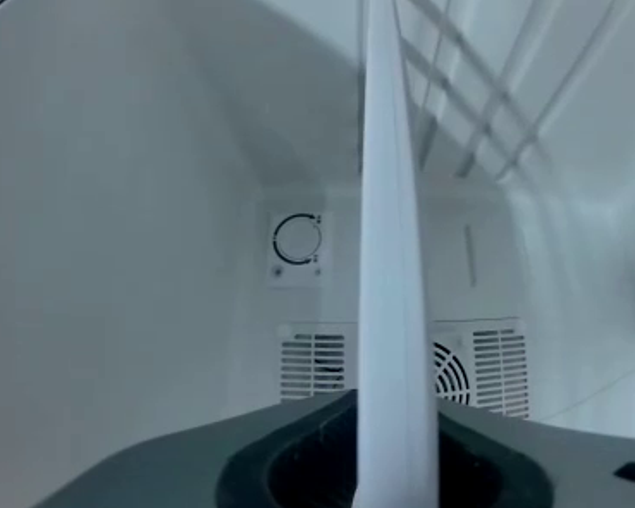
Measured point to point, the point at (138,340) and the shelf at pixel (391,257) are 5.9 in apart.
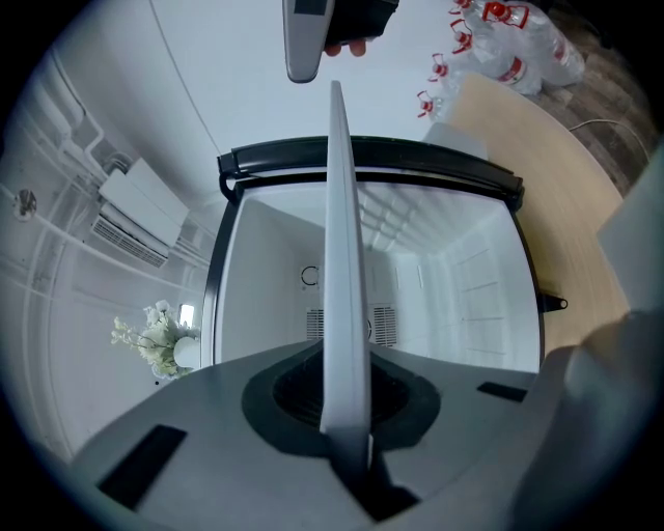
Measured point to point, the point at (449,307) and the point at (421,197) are 11.0 in apart.
